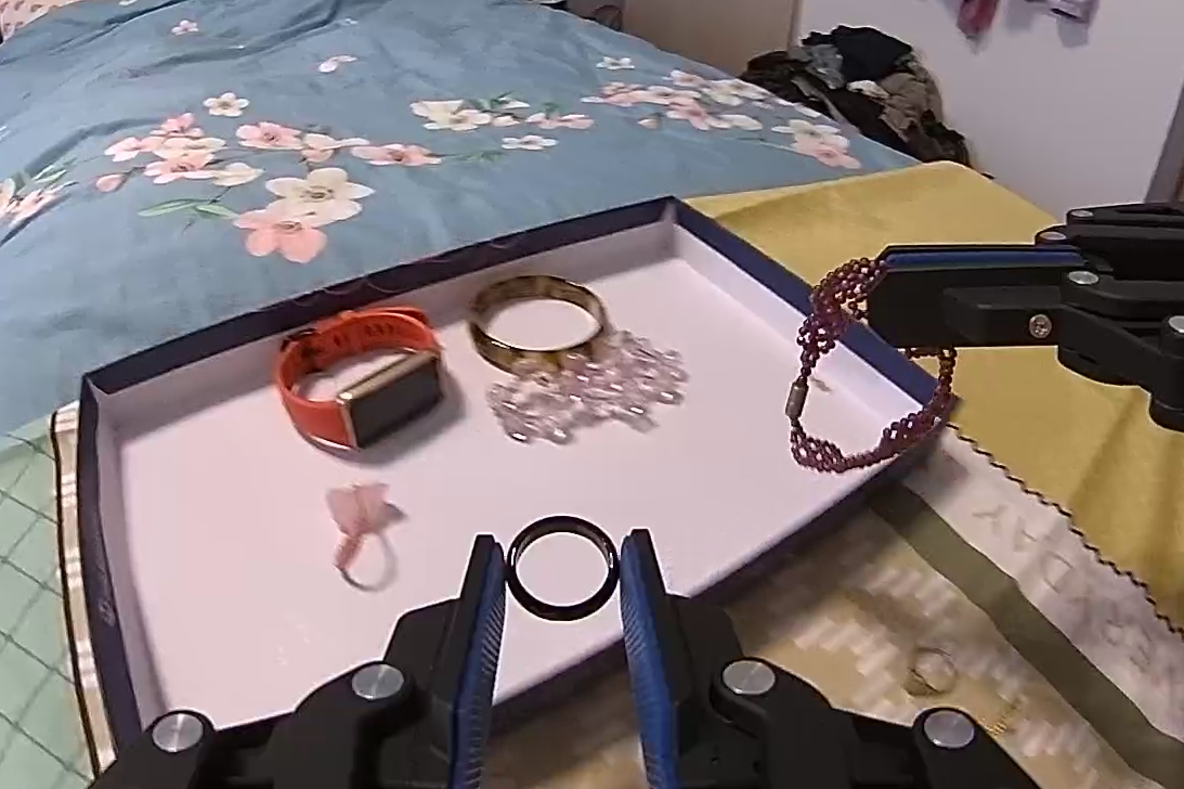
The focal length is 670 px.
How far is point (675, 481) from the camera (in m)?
0.233
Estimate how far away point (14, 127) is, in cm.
68.6
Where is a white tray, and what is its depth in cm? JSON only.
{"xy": [211, 528], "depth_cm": 20.5}
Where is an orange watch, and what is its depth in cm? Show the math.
Pixel: (391, 396)
Edges: (285, 406), (439, 346)
Span in pixels = √((439 − 285)² + (406 − 346)²) = 165 px
Physical span ≈ 6.1 cm
Depth = focal length × physical span / span in pixels = 670 × 6.1 / 165 = 24.8 cm
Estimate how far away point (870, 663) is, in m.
0.180
